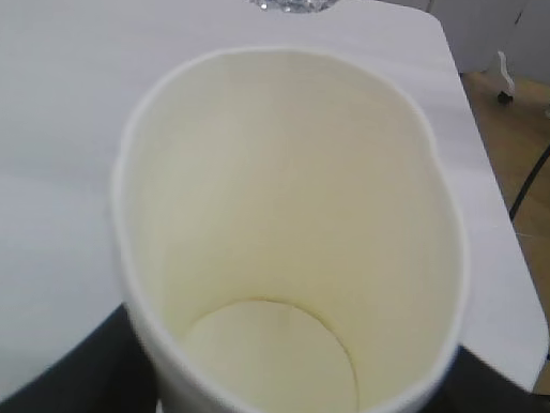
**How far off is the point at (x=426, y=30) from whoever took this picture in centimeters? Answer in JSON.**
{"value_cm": 50.4}

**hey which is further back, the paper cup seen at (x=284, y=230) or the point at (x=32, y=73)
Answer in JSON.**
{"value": "point at (x=32, y=73)"}

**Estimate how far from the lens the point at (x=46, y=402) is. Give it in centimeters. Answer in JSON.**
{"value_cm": 7.1}

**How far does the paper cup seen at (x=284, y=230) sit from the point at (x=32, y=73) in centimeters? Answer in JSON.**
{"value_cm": 28.2}

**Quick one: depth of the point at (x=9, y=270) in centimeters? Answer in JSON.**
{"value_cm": 23.1}

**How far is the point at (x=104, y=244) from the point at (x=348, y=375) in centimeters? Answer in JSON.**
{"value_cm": 15.3}

